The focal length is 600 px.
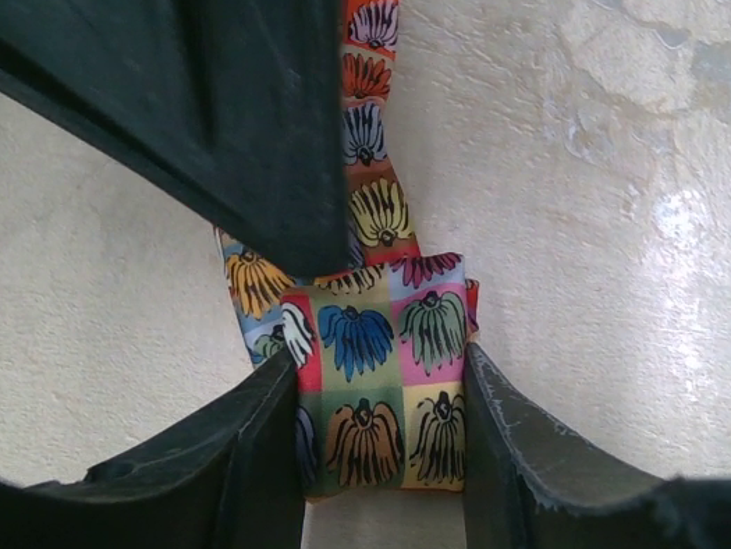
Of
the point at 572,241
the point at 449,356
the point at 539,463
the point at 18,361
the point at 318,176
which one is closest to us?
the point at 539,463

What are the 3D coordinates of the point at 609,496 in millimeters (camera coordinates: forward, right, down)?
(61, 25, 23)

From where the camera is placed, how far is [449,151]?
0.554 feet

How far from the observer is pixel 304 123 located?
0.10 metres

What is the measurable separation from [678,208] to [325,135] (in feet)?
0.35

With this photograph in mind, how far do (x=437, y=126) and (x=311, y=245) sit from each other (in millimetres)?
75

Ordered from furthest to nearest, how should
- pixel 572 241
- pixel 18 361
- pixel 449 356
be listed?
pixel 18 361
pixel 572 241
pixel 449 356

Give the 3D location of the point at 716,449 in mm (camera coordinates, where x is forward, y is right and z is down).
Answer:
(141, 86, 43)

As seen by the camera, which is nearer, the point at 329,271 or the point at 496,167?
the point at 329,271

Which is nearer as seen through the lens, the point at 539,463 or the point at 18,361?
the point at 539,463

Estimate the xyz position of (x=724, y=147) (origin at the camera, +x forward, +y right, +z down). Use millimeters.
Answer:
(155, 99, -35)

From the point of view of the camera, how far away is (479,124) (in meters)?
0.17

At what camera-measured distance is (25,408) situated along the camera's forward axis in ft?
0.57

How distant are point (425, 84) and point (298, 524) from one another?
0.12 meters

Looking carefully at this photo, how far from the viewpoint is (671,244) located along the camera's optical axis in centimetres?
15.3

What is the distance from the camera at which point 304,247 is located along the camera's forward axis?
0.11m

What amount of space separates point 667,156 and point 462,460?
10.0 cm

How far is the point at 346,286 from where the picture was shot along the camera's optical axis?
0.14m

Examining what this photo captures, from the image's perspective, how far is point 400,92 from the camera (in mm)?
175

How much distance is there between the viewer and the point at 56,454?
171 millimetres

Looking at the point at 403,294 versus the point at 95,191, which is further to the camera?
the point at 95,191

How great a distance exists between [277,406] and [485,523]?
39 millimetres

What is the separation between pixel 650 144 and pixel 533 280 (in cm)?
5.1
